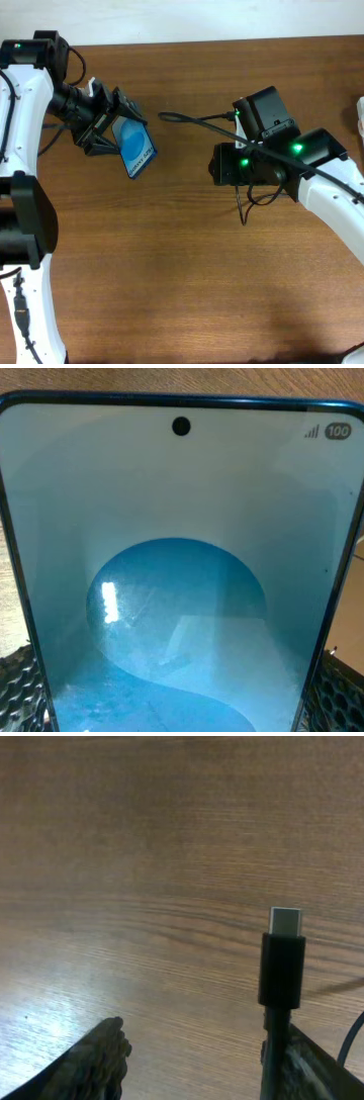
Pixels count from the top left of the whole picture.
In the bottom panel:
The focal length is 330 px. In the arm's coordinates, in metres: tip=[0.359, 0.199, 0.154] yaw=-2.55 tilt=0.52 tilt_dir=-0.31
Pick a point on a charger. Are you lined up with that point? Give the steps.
Charger: at (282, 967)
Going straight down, the gripper lands at: (272, 957)
Offset right in the picture ≈ 0.023 m
Offset up in the picture ≈ 0.022 m, ignoring height (the point only appears below the landing spot because of the viewpoint)
Picture right, in the arm's axes = (cos(yaw), sin(yaw)) = (cos(-2.55), sin(-2.55)) = (-0.830, -0.558)
Picture up, in the arm's axes = (-sin(yaw), cos(yaw)) = (0.558, -0.830)
Move = offset right × picture right + offset up × picture up = 0.023 × (-0.830, -0.558) + 0.022 × (0.558, -0.830) = (-0.007, -0.031) m
Goal = tip + move = (0.359, 0.199) + (-0.007, -0.031) = (0.352, 0.168) m
Distance to move = √((-0.007)² + (-0.031)²) = 0.032 m
Lined up (within 0.02 m)? 0.032 ≥ 0.02, so no
